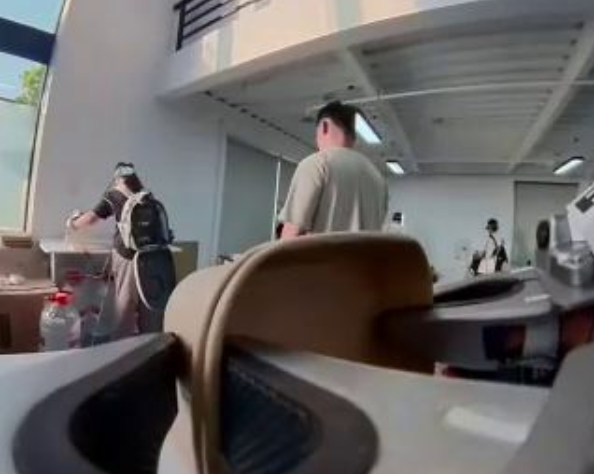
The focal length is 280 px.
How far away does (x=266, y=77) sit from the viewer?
265.8 centimetres

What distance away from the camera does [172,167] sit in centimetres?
279.8

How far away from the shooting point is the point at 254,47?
6.134 ft

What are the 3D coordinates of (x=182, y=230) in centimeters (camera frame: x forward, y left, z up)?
(301.9, 127.3, 5.4)

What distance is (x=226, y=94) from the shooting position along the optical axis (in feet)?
10.085

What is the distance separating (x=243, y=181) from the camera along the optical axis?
13.445 ft

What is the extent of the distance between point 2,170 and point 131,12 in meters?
2.142

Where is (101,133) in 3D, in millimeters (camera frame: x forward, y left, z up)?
(2017, 1720, 945)

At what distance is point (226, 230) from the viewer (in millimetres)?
3887

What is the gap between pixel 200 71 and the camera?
2135mm

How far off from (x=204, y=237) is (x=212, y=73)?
1.968 meters

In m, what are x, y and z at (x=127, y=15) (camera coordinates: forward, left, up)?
(1.996, 1.551, 2.311)

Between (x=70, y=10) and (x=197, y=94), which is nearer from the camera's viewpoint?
(x=70, y=10)

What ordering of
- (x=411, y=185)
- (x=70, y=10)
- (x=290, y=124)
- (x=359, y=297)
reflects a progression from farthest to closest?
(x=411, y=185), (x=290, y=124), (x=70, y=10), (x=359, y=297)

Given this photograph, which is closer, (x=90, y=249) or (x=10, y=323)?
(x=10, y=323)

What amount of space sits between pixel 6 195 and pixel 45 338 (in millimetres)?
1458

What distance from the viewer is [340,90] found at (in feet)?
9.707

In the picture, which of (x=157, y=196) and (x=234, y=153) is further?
(x=234, y=153)

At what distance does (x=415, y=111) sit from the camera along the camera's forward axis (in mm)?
3423

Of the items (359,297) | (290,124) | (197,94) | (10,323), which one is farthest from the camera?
(290,124)

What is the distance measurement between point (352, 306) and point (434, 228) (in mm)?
5606

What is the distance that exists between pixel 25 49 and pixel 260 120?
10.652 feet

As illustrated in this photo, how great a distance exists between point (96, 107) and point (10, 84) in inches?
33.64
